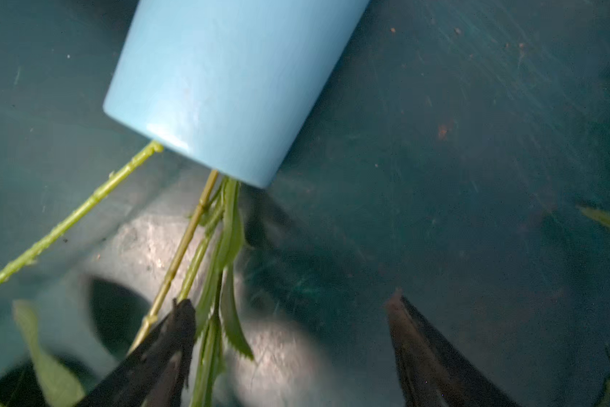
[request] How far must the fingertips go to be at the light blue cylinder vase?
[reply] 9.6cm
